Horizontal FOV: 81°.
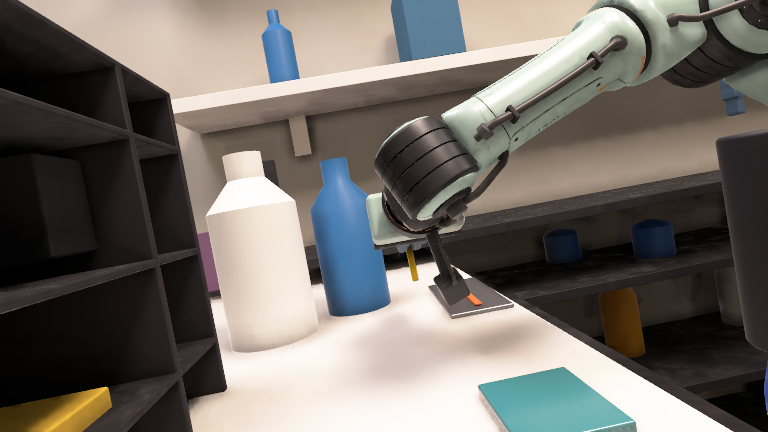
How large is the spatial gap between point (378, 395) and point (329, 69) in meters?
1.183

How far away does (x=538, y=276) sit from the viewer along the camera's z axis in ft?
4.001

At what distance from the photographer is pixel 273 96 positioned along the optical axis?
43.68 inches

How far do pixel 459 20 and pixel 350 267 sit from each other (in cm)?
77.8

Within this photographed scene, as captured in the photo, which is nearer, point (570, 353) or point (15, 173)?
point (15, 173)

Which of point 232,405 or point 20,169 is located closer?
point 20,169

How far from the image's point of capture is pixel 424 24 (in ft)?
3.711

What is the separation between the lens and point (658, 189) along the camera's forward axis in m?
1.137

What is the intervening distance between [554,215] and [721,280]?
74.1 centimetres

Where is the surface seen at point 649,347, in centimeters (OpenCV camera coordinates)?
(76.9, 38.1, 130.9)

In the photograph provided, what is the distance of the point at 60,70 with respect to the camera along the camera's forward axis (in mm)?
332

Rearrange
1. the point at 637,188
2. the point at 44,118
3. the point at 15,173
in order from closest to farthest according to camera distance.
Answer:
the point at 44,118, the point at 15,173, the point at 637,188

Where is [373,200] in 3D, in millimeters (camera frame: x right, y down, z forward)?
(-11, -16, 459)

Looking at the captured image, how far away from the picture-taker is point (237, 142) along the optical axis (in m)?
1.370

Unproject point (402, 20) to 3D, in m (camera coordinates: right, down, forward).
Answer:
(0.048, -0.506, 1.169)

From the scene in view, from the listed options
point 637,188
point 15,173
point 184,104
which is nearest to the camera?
point 15,173

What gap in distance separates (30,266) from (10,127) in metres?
0.127

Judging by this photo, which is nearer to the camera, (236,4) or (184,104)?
(184,104)

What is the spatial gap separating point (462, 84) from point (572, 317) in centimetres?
81.7

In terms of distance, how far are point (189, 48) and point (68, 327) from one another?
1.217 metres

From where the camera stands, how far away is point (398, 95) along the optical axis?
133.2 centimetres

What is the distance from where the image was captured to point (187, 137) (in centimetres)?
135.9

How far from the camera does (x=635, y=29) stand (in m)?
0.355
